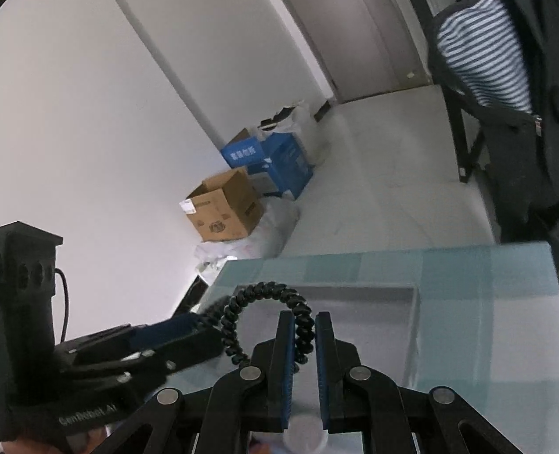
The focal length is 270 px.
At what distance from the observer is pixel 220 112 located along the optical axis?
4.489ft

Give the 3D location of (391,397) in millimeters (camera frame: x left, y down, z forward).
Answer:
(-30, 46, 59)

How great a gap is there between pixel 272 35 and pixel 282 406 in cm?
226.1

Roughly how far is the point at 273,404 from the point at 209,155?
51.96 inches

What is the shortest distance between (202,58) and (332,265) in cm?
145.6

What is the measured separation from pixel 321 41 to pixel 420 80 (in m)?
0.893

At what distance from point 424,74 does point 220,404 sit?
242.9cm

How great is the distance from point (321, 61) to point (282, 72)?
0.534 meters

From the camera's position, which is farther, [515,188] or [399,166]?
[399,166]

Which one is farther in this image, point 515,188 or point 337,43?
point 337,43

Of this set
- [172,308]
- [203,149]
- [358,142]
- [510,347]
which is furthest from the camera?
[358,142]

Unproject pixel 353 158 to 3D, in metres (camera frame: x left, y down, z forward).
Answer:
(-0.394, -0.377, 1.394)

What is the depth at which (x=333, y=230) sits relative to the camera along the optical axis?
3.412ft

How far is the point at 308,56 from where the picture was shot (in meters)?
2.035

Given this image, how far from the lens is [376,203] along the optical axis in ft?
3.387

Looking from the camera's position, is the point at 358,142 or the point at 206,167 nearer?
the point at 206,167

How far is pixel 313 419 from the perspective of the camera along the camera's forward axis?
18.5 centimetres

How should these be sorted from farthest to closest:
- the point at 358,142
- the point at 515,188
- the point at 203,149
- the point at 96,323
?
1. the point at 358,142
2. the point at 203,149
3. the point at 96,323
4. the point at 515,188

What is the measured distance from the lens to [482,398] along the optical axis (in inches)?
4.92

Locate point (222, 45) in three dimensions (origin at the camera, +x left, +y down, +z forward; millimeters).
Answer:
(372, -1107, 1355)

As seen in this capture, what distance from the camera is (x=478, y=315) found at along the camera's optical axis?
175 mm

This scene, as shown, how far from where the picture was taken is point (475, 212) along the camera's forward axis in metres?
0.728

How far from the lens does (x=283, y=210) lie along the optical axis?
1.188m
